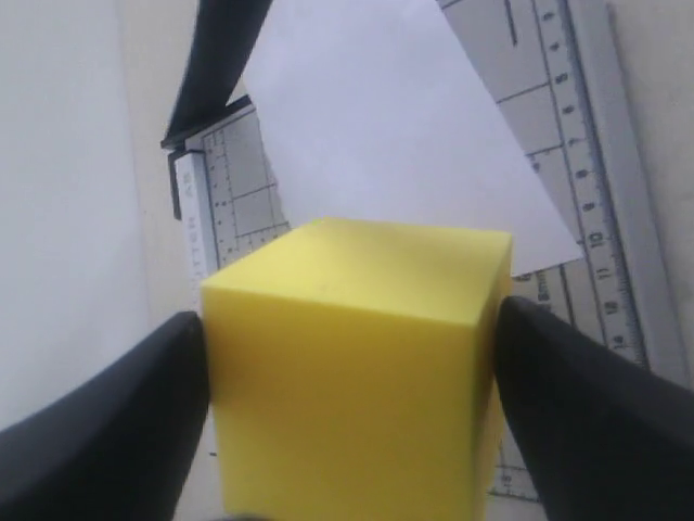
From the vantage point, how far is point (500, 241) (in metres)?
0.144

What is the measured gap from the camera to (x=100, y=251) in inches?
15.72

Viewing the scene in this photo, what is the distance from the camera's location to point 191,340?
0.108 m

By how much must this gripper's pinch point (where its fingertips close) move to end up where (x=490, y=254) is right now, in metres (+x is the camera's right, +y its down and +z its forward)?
(0.038, -0.024, 0.010)

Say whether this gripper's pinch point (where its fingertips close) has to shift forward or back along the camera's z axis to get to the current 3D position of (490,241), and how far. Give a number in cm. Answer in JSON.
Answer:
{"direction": "forward", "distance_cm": 2.3}

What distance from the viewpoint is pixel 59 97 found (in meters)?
0.393

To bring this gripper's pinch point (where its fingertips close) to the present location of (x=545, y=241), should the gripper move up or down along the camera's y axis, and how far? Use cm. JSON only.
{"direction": "up", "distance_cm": 2.7}

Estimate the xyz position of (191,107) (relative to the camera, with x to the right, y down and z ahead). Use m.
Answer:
(-0.078, -0.067, 0.275)

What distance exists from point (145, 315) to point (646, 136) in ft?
1.186

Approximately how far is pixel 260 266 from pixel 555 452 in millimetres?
72

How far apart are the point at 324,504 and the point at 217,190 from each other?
20.2 cm

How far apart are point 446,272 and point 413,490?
0.045 metres

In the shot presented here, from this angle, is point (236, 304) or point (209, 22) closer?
point (236, 304)

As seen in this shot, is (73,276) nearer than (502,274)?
No

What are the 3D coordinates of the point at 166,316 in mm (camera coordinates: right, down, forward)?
(-129, 59, 391)

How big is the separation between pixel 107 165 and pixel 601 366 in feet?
1.318

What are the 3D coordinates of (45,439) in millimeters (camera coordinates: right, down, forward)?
(-38, 26, 68)

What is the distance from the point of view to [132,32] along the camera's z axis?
42.4 centimetres

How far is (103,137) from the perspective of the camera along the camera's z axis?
16.26 inches

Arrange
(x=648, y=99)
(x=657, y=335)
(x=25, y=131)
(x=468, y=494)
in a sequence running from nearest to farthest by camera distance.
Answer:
(x=468, y=494), (x=657, y=335), (x=648, y=99), (x=25, y=131)

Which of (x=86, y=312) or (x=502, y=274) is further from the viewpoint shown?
(x=86, y=312)

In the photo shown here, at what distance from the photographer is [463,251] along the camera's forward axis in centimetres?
13.5

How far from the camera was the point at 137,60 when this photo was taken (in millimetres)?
421

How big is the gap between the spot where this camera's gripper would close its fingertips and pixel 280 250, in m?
0.034

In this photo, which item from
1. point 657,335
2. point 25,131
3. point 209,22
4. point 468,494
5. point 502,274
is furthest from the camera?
point 25,131

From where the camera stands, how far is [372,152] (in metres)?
0.212
